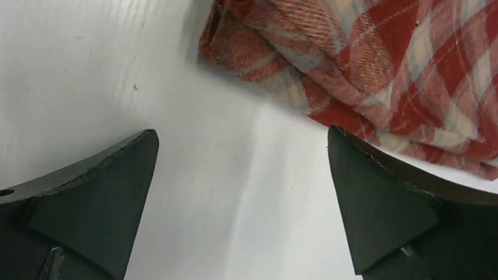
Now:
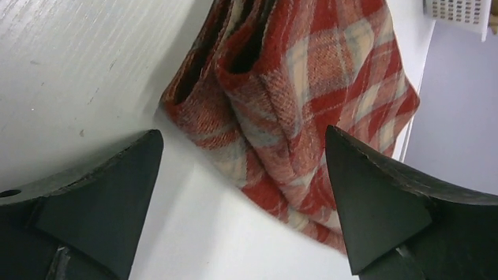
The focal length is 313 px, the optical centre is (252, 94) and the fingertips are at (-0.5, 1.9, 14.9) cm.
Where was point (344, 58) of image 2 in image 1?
out of view
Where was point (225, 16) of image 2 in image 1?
out of view
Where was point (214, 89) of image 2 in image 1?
[238, 23]
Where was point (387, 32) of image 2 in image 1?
out of view
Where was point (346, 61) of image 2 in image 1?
out of view
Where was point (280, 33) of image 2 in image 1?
out of view
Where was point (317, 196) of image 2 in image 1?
[413, 115]
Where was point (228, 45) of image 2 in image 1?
out of view
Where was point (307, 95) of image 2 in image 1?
[361, 4]
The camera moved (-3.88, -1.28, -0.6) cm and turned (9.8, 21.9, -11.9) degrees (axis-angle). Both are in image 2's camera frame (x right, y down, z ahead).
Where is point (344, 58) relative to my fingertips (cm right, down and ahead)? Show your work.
Same point in image 1: out of view, so can't triangulate
Depth ≈ 22.5 cm
Right of the camera = (x - centre x) · depth / focal length = (344 - 252) · 22.5 / 313 = 6.6 cm
Down from the camera = (y - centre y) · depth / focal length = (58 - 94) · 22.5 / 313 = -2.6 cm
From the fingertips = (right, down, depth) - fingertips = (6.6, -2.6, 22.5) - (-0.5, 1.9, 14.9) = (7.1, -4.5, 7.6) cm
Is that point where the fingertips would close? no
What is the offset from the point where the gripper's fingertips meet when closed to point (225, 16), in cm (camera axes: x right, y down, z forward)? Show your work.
Same point in image 1: out of view, so can't triangulate
Depth ≈ 16.2 cm
Right of the camera = (x - centre x) · depth / focal length = (225 - 252) · 16.2 / 313 = -1.4 cm
Down from the camera = (y - centre y) · depth / focal length = (16 - 94) · 16.2 / 313 = -4.0 cm
From the fingertips = (right, down, depth) - fingertips = (-1.4, -4.0, 16.2) - (-0.5, 1.9, 14.9) = (-0.9, -5.9, 1.3) cm
Is that point where the fingertips would close? no
